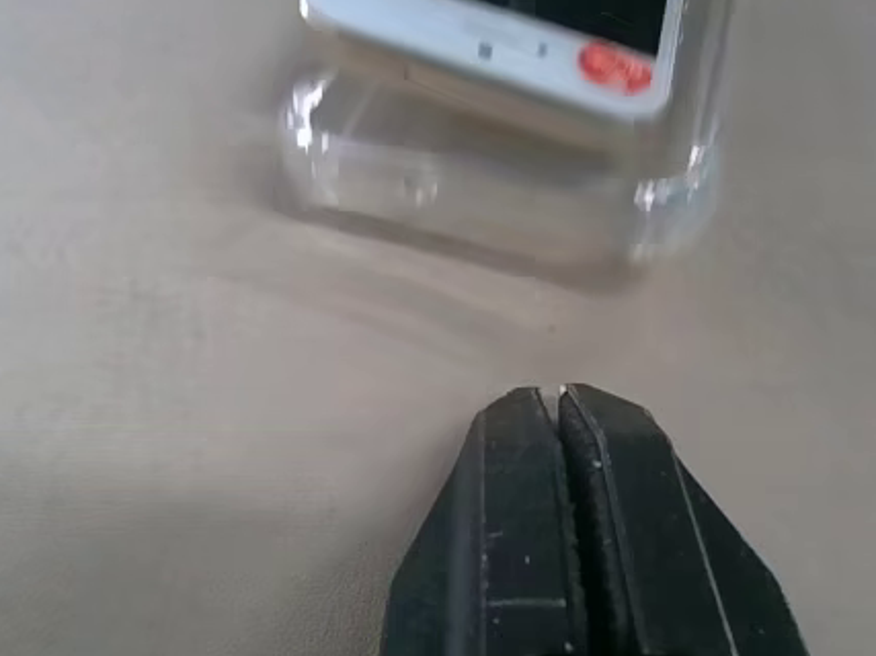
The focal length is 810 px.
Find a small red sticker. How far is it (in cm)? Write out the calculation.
Position in the image: (604, 62)
Edges: (581, 54), (648, 85)
Size in the image = √((648 - 581)² + (85 - 54)²) = 74 px
Real size ≈ 1.0 cm
Distance from the camera = focal length · real size / size in the image = 810 · 1.0 / 74 = 10.9 cm
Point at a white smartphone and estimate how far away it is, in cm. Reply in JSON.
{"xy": [518, 1], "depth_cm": 11.4}
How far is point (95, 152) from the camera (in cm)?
12.1
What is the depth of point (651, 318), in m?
0.117
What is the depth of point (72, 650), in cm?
8.4
